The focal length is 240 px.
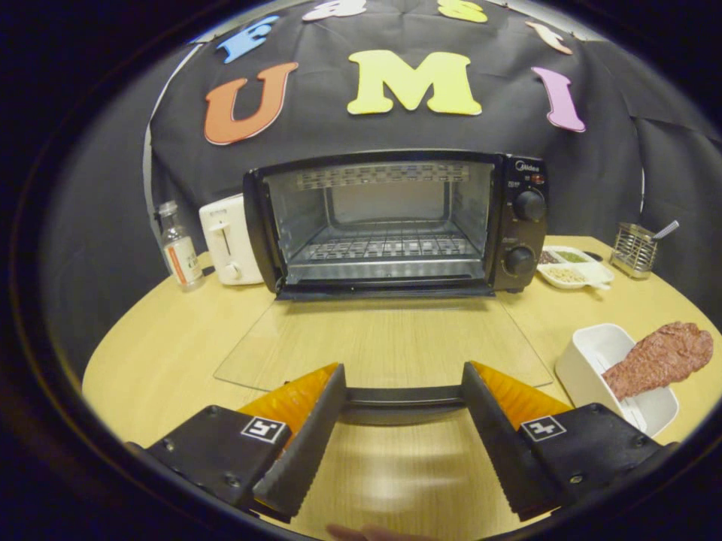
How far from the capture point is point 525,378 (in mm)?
164

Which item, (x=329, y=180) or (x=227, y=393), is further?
(x=329, y=180)

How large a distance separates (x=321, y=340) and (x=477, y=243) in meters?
0.230

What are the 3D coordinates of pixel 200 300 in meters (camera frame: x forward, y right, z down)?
(0.357, -0.293, 0.059)

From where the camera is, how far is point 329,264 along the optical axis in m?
0.330

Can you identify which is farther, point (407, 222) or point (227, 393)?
point (407, 222)

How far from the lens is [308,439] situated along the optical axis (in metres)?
0.073

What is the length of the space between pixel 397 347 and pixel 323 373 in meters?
0.114

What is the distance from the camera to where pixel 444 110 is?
1.529ft

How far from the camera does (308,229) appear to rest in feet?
1.237

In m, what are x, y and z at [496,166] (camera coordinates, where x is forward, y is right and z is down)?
(0.199, 0.134, -0.127)

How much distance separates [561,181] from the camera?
0.485m

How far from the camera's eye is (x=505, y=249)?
0.235 metres

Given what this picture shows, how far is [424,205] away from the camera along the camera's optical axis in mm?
451

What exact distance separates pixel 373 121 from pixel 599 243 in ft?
2.301

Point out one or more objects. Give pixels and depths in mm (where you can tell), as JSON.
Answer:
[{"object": "white rectangular dish", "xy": [593, 360]}, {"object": "white toaster", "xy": [227, 241], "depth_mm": 343}, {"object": "wire holder", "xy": [633, 249]}, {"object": "divided snack plate", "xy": [574, 267], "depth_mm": 288}, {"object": "black toaster oven", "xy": [398, 222], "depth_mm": 464}, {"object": "small clear bottle", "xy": [178, 247]}]

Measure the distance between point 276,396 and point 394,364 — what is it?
0.446 ft

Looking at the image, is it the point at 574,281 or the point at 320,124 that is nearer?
the point at 574,281
